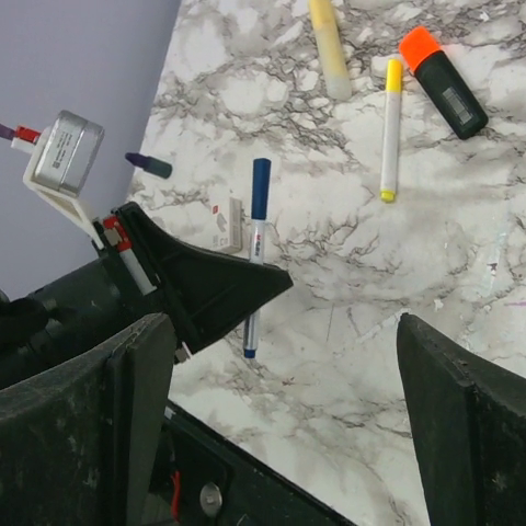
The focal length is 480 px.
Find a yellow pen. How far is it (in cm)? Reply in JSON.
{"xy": [392, 76], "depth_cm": 39.6}
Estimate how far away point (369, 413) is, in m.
0.363
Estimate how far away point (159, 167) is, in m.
0.591
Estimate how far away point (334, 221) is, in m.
0.418
